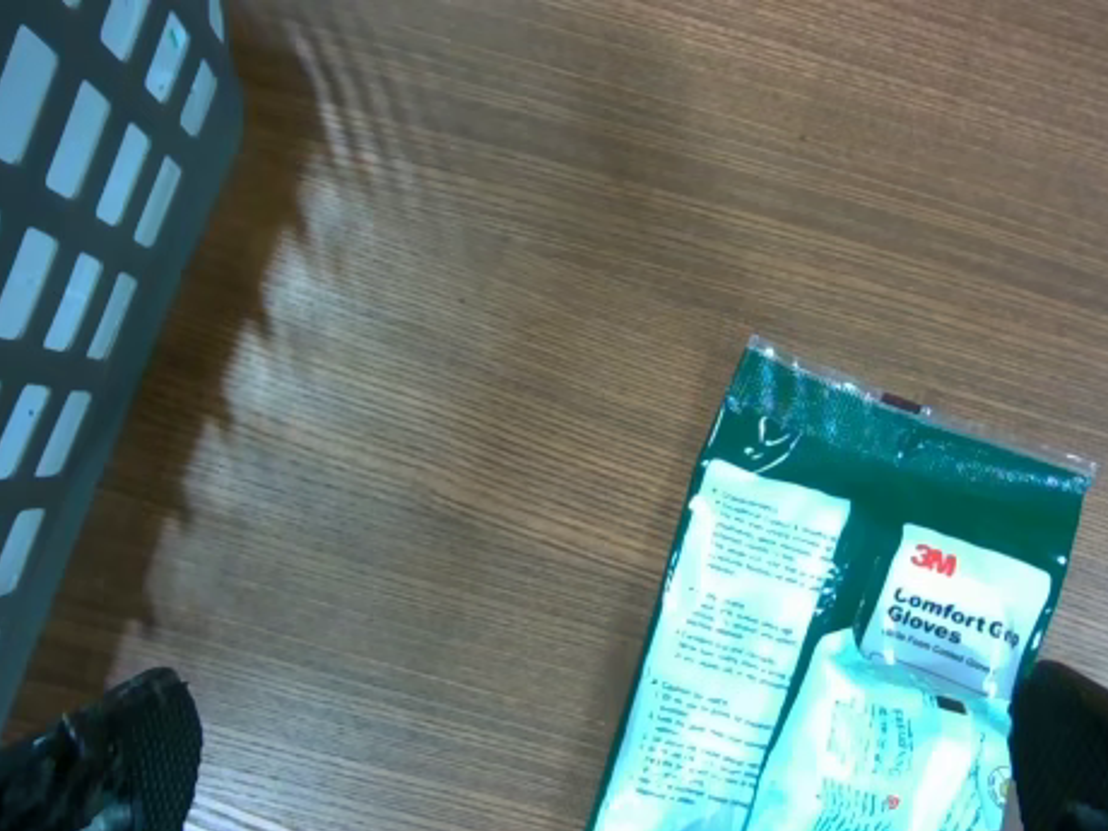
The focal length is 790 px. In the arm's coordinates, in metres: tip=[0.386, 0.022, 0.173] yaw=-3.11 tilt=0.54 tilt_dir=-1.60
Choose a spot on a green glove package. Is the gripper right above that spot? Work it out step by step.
Green glove package: pixel (870, 557)
Where the gripper would land: (584, 573)
Offset right in the picture ≈ 0.099 m
Offset up in the picture ≈ 0.007 m
Picture right, in the arm's axes = (cos(yaw), sin(yaw)) = (cos(-3.11), sin(-3.11)) = (-1.000, -0.032)
Picture up, in the arm's axes = (-sin(yaw), cos(yaw)) = (0.032, -1.000)
Move = offset right × picture right + offset up × picture up = 0.099 × (-1.000, -0.032) + 0.007 × (0.032, -1.000) = (-0.099, -0.010) m
Goal = tip + move = (0.386, 0.022) + (-0.099, -0.010) = (0.287, 0.012) m
Distance to move = √((-0.099)² + (-0.010)²) = 0.100 m
Lined up (within 0.02 m)? 0.100 ≥ 0.02, so no
